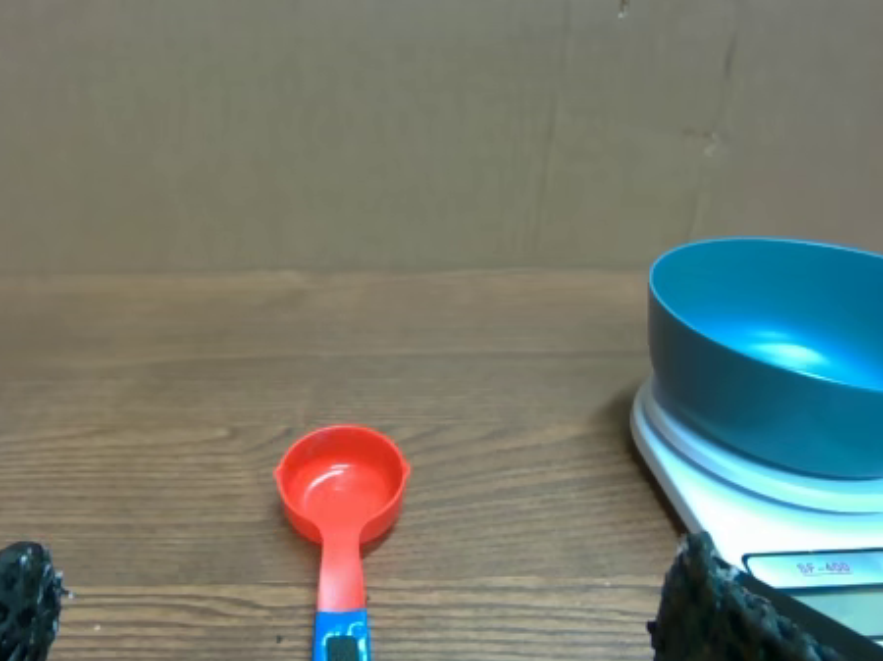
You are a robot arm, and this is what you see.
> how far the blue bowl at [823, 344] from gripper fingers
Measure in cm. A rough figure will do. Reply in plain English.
Estimated at 40 cm.
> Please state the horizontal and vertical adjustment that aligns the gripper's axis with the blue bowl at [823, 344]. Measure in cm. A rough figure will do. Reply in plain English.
The sideways and vertical offset from the gripper's axis to the blue bowl at [823, 344] is 27 cm to the right and 9 cm down.
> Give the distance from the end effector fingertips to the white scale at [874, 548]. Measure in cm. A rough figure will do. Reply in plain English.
It's 30 cm.
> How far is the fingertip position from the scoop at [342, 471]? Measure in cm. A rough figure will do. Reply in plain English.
That's about 25 cm.
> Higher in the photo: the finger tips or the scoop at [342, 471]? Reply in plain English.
In the photo, the scoop at [342, 471] appears higher than the finger tips.
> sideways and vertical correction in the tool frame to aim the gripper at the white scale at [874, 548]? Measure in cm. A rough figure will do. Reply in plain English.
Go 23 cm to the right and 13 cm down.
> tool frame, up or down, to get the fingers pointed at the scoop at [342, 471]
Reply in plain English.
In the gripper's frame, the vertical direction toward the scoop at [342, 471] is down.
